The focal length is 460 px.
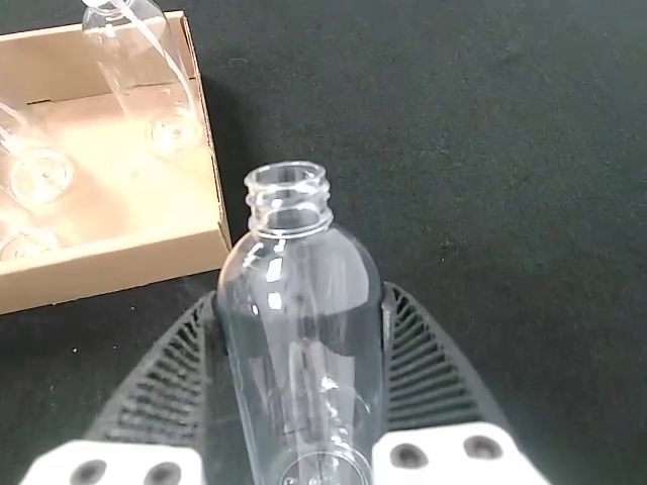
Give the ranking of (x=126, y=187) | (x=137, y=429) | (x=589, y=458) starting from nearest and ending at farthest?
(x=137, y=429)
(x=589, y=458)
(x=126, y=187)

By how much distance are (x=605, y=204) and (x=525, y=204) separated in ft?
0.159

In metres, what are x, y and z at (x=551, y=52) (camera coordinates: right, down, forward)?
(0.168, -0.135, 0.332)

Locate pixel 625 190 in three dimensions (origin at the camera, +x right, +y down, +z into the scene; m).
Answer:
(0.190, -0.030, 0.284)

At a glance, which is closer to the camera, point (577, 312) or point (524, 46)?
point (577, 312)

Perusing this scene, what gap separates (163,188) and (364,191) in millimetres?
126

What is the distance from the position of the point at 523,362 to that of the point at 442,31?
24.0cm

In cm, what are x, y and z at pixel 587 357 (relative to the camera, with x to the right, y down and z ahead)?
(14.3, 6.3, 24.4)

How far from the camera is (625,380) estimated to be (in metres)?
0.240

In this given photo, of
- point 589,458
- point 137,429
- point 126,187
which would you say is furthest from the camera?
point 126,187

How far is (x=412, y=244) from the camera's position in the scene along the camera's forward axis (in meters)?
0.272

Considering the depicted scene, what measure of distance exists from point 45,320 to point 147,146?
122 millimetres

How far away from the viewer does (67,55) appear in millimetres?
291

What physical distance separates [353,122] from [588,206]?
155 mm

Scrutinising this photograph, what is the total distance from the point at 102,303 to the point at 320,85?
7.84 inches

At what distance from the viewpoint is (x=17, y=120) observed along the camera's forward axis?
0.994ft

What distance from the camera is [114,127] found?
1.006 feet

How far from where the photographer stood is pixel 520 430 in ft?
0.755

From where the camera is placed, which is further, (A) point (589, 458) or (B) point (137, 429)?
(A) point (589, 458)

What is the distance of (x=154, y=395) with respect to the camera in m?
0.095

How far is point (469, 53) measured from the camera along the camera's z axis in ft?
1.089

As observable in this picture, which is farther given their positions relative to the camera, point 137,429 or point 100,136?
point 100,136

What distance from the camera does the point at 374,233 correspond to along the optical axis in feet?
0.900
